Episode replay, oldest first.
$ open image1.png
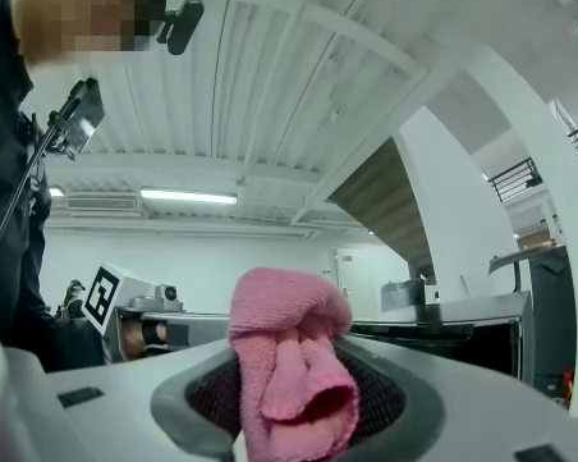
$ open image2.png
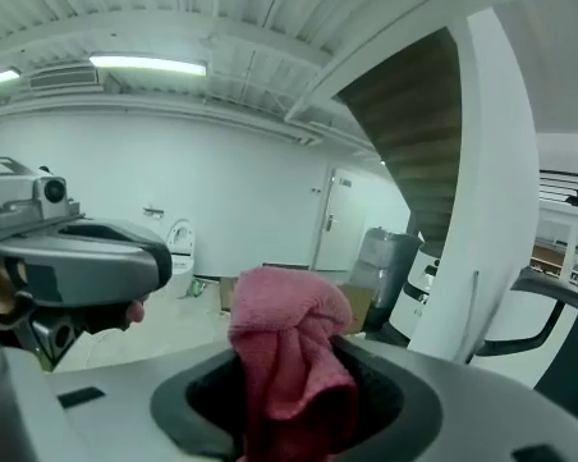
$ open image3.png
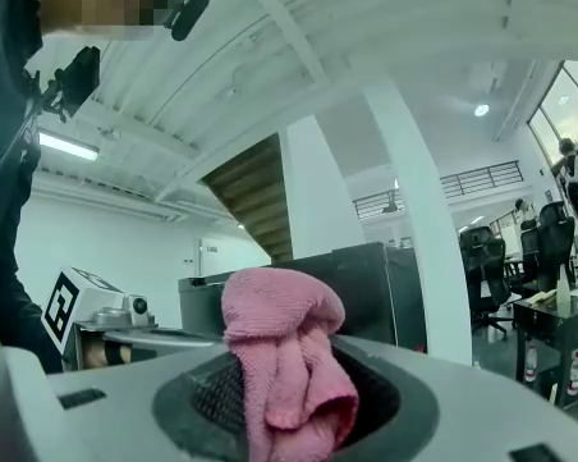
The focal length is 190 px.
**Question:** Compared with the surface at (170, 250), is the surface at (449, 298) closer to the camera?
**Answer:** yep

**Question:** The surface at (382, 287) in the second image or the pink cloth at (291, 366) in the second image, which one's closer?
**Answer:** pink cloth at (291, 366) in the second image

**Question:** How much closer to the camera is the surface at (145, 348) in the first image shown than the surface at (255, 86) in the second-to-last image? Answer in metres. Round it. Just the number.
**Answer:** 2.0

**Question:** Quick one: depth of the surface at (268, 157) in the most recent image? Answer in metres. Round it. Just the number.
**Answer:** 2.3

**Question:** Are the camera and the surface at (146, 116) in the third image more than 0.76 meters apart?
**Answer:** yep

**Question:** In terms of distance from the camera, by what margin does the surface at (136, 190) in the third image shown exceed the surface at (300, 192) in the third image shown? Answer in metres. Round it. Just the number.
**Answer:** 1.0

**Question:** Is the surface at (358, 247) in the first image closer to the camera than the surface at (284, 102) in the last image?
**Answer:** nope

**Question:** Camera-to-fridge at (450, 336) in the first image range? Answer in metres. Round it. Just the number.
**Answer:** 0.2

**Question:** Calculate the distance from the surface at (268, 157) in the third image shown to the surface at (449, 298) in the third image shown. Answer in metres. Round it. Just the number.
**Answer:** 2.3

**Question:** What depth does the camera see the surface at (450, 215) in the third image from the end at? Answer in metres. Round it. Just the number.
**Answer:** 1.4

